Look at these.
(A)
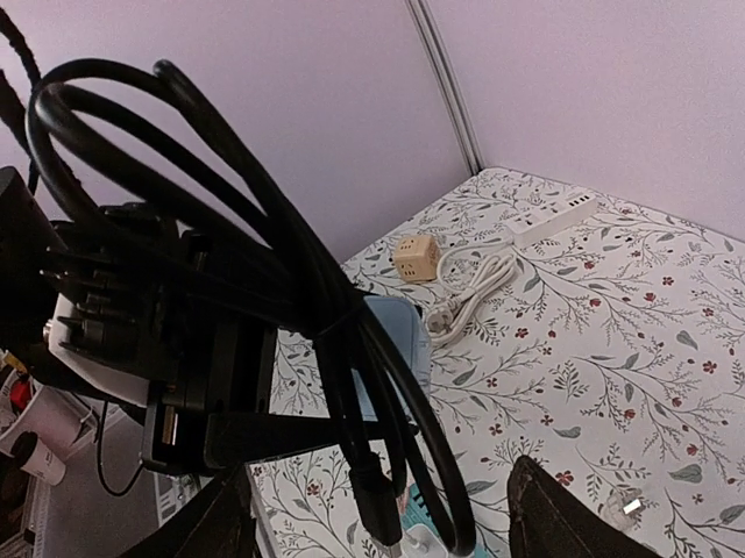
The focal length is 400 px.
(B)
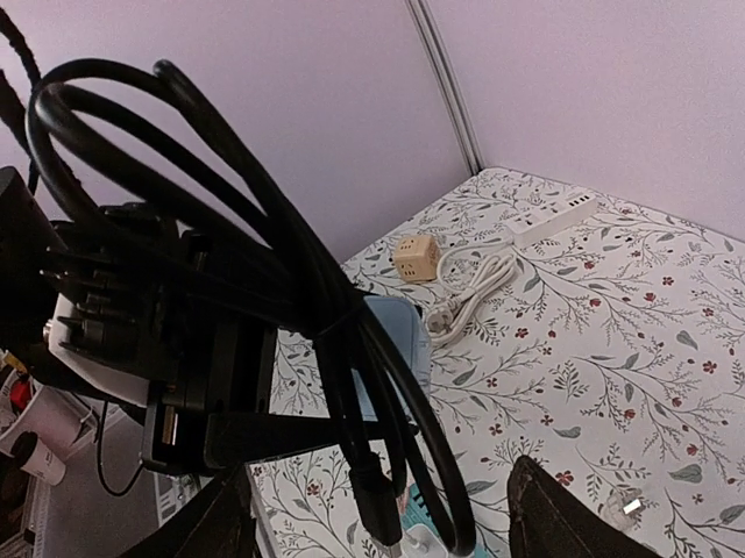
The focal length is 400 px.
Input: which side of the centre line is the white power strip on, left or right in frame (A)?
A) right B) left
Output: A) right
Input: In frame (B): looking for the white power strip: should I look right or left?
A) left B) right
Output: B) right
